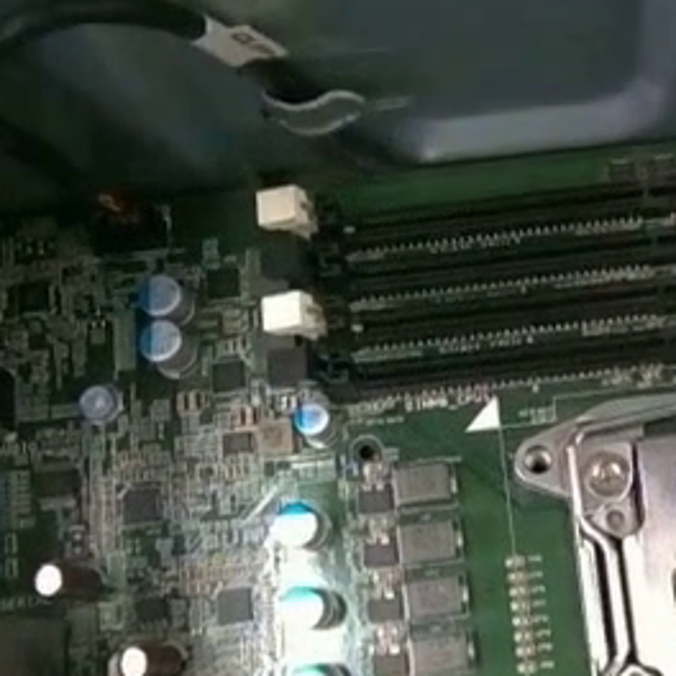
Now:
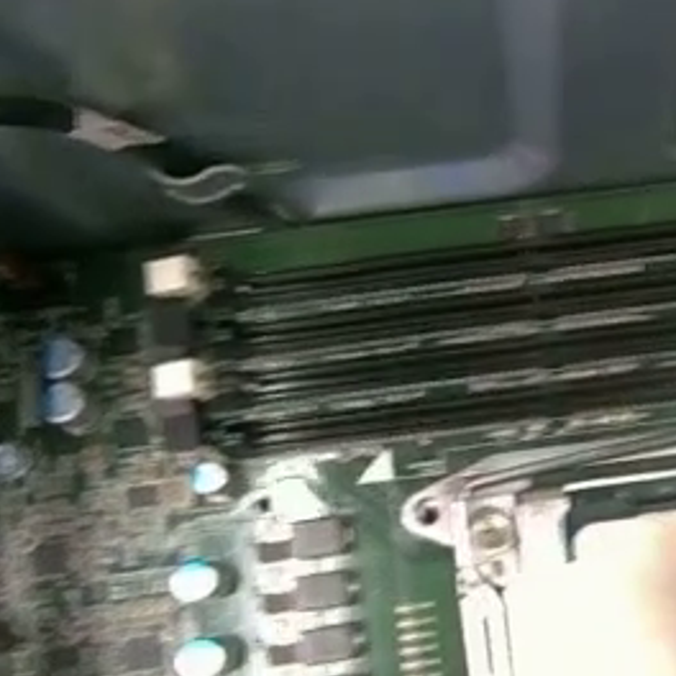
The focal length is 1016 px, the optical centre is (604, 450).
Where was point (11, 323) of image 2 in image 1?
[107, 265]
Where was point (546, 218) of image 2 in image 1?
[661, 163]
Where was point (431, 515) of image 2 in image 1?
[541, 465]
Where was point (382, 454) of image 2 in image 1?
[491, 401]
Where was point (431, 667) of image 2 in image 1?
[539, 624]
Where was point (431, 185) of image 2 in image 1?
[542, 128]
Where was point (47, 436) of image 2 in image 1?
[142, 379]
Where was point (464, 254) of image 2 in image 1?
[577, 197]
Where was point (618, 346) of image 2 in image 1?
out of view
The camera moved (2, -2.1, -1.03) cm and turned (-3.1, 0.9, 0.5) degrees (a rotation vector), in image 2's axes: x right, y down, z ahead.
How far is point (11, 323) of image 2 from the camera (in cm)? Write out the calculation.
Same point in image 1: (107, 265)
Lens distortion: too large to triangulate
Estimated depth: about 20.9 cm
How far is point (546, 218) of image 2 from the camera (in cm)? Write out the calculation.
Same point in image 1: (661, 163)
Lens distortion: small
Corrected for the turn = (661, 163) rotated by (3.1, -0.9, -0.5) degrees = (643, 102)
Shift in y = 102 - 218 = -116 px
Pixels from centre = 102 - 450 = -348 px
Depth = (focal length * move down - pixels from centre * move ahead) / shift = (1016 * (-2.1) - (-348) * (-1.03)) / (-116) = (-2133.6 - 358.44) / (-116) = -2492.04 / (-116) = 21.5 cm
